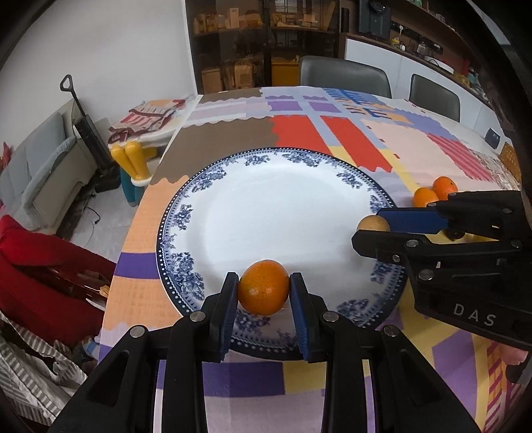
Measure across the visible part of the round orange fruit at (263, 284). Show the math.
Physical span ≈ 3.2 cm
Endpoints: (260, 314), (267, 259)
Span in the image = sqrt((267 - 260)^2 + (314 - 259)^2) = 55 px
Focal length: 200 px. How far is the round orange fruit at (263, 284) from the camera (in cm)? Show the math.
Depth = focal length * physical span / span in the image = 200 * 3.2 / 55 = 11.6 cm
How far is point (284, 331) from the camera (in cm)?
11.1
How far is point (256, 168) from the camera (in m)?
0.219
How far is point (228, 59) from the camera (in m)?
0.928
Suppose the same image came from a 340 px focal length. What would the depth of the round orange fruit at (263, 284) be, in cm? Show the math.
Depth = focal length * physical span / span in the image = 340 * 3.2 / 55 = 19.8 cm
